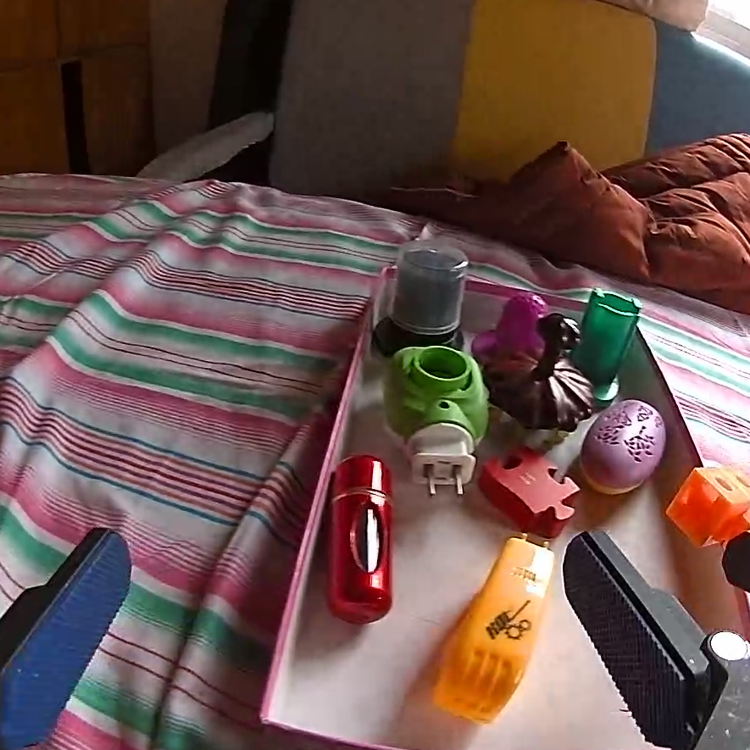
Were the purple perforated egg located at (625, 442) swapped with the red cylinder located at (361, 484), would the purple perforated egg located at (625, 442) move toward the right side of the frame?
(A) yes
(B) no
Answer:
(B)
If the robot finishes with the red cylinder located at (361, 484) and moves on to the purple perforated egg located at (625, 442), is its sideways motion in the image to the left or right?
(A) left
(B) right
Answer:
(B)
